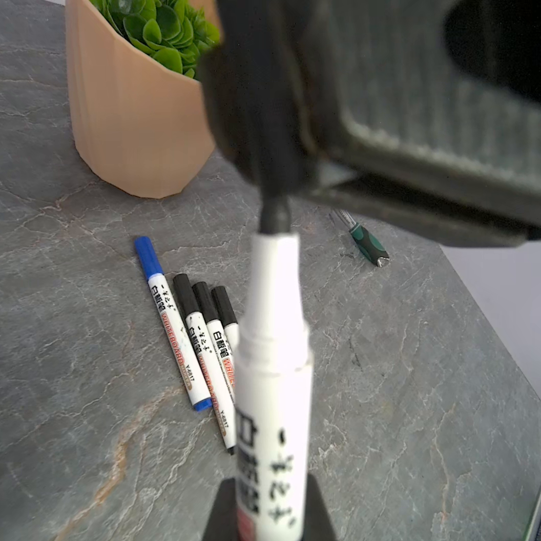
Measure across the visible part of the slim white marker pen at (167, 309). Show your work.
Physical size ~ 13.8 cm
Edge pixels: (141, 237), (204, 409)
Size in the image = sqrt((204 - 141)**2 + (409 - 237)**2) = 183 px
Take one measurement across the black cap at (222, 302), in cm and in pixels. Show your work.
Physical size ~ 3.3 cm
Edge pixels: (217, 286), (229, 324)
Size in the image = sqrt((229 - 217)**2 + (324 - 286)**2) = 40 px
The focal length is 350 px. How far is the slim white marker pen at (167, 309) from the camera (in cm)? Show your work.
Depth = focal length * physical size / size in the image = 350 * 13.8 / 183 = 26.4 cm
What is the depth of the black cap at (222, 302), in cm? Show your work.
Depth = focal length * physical size / size in the image = 350 * 3.3 / 40 = 28.9 cm
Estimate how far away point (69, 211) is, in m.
0.271
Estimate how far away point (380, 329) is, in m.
0.413
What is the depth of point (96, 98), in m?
0.235
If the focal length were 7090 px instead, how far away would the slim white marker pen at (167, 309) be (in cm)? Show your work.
Depth = focal length * physical size / size in the image = 7090 * 13.8 / 183 = 534.7 cm
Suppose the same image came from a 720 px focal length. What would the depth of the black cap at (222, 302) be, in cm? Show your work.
Depth = focal length * physical size / size in the image = 720 * 3.3 / 40 = 59.4 cm
